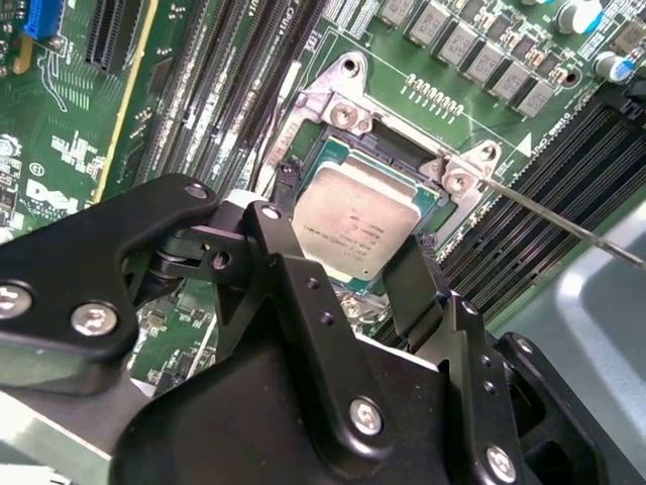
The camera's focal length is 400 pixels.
depth to the surface at (346, 291) (mm) = 168
the surface at (548, 395)/the surface at (195, 387) farther from lens = surface at (548, 395)
closer to camera (the surface at (174, 272) vs the surface at (584, 204)) = surface at (174, 272)
depth reading for the surface at (490, 17) (mm) = 115
the surface at (219, 381) depth from viewpoint (mm) = 64
